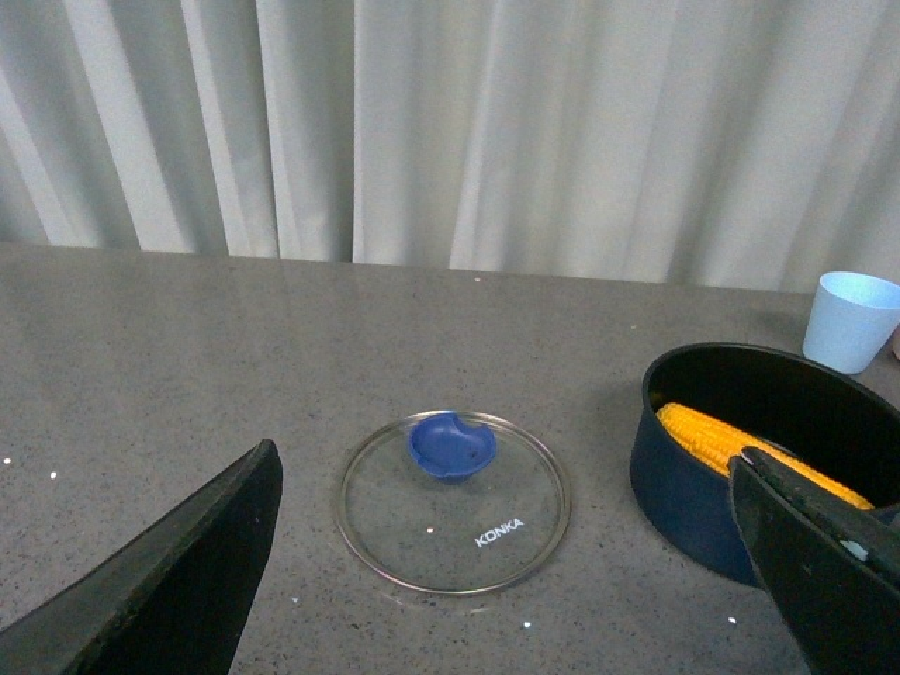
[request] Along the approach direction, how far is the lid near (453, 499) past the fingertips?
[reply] About 21.9 centimetres.
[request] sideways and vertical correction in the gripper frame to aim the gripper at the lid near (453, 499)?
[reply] Left: 0.5 centimetres; down: 23.0 centimetres.
